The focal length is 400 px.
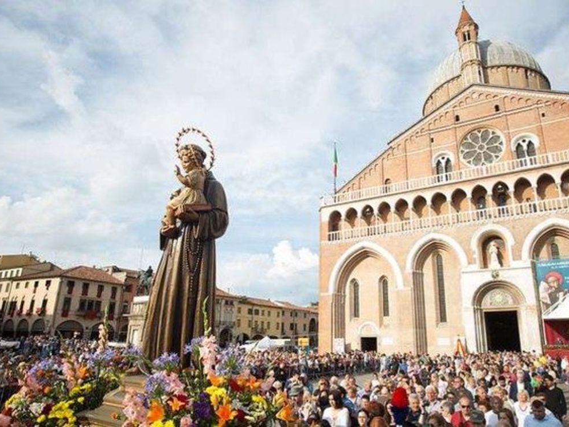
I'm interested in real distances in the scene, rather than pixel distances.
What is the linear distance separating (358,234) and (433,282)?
5737 millimetres

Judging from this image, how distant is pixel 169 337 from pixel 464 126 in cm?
2696

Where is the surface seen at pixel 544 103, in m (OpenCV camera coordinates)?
(15.86, -6.74, 24.23)

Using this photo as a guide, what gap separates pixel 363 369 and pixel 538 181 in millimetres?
14521

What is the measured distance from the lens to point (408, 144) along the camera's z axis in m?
28.3

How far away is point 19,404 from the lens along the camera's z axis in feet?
11.3

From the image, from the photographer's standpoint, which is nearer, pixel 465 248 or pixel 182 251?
pixel 182 251

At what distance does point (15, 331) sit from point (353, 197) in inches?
1525

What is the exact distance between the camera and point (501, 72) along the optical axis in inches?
1291

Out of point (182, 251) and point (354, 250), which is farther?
point (354, 250)

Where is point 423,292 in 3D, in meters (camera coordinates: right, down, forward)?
(8.49, 4.84, 24.38)

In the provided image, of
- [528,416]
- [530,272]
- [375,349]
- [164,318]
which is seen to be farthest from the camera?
[375,349]

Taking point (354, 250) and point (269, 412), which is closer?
point (269, 412)

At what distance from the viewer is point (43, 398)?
368 cm

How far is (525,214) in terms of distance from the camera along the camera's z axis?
21.6 m

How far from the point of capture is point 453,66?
35.1 meters

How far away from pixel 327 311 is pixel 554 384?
63.7 ft

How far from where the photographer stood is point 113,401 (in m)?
3.79

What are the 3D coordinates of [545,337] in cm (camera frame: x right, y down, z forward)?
(1274, 605, 1939)

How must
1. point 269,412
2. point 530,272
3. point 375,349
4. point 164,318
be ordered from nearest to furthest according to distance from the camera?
1. point 269,412
2. point 164,318
3. point 530,272
4. point 375,349

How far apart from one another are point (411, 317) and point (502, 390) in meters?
16.5

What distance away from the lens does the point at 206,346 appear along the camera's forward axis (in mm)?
2883

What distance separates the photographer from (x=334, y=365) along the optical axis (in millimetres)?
20379
